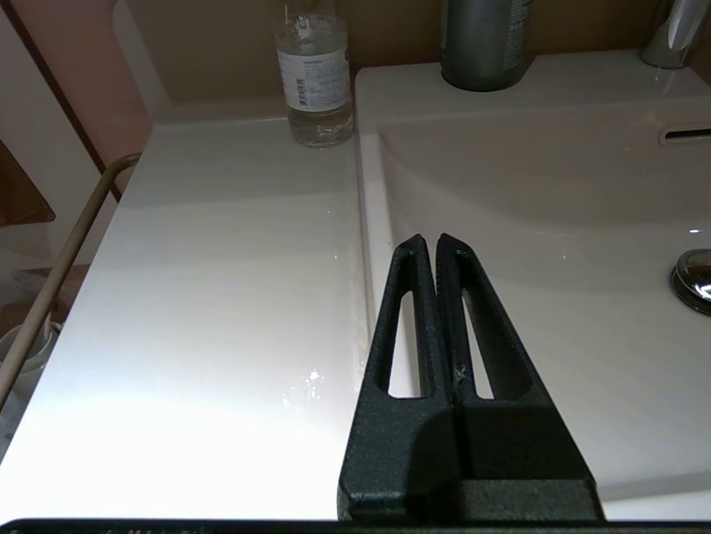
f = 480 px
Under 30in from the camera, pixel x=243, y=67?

Yes

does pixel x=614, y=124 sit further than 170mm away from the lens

Yes

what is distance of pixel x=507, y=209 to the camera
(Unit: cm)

Roughly 44.6cm.

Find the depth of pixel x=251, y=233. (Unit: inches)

The camera is 15.8in from pixel x=251, y=233.

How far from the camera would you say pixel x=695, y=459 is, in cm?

Looks like 30.5cm.

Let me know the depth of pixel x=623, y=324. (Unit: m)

Looks like 0.386m.

